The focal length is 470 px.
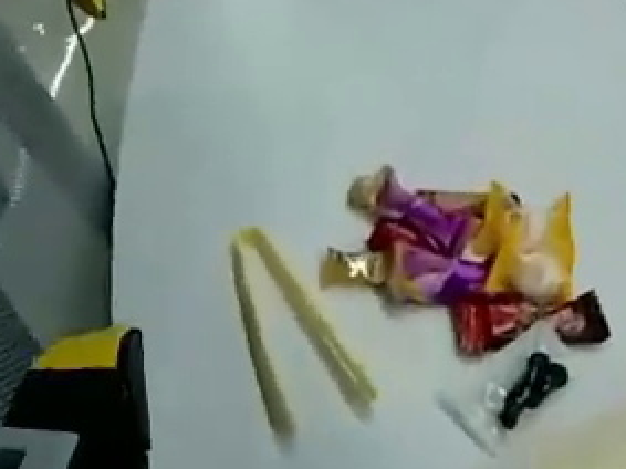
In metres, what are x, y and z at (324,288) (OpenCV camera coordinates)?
(0.006, 0.034, 0.296)

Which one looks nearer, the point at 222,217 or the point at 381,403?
the point at 381,403

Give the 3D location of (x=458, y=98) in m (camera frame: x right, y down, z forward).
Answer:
(0.158, -0.147, 0.476)

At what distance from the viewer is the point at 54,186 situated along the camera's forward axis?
12.52 inches

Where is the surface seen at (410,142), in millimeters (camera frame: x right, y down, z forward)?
(88, -83, 413)

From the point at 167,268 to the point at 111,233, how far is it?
5.8 centimetres

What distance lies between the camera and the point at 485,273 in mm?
278

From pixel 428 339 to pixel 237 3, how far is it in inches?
24.28

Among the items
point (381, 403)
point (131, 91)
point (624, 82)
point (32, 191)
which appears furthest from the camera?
point (624, 82)

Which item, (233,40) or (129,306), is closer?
(129,306)

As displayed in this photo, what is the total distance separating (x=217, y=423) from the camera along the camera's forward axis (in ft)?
0.755

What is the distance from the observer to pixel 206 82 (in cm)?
48.3

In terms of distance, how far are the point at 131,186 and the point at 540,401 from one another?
1.061 ft

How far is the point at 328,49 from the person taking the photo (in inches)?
21.72

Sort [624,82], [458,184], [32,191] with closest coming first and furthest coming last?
[32,191] → [458,184] → [624,82]

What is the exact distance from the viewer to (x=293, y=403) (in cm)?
24.0

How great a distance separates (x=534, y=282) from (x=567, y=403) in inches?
3.19

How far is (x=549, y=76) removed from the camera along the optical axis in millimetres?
533

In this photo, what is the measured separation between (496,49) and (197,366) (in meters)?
0.569

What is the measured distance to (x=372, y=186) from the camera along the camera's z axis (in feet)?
1.132

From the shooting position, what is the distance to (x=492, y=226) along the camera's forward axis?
12.16 inches

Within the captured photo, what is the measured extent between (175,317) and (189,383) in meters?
0.046

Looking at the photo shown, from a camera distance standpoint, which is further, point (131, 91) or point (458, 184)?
point (131, 91)
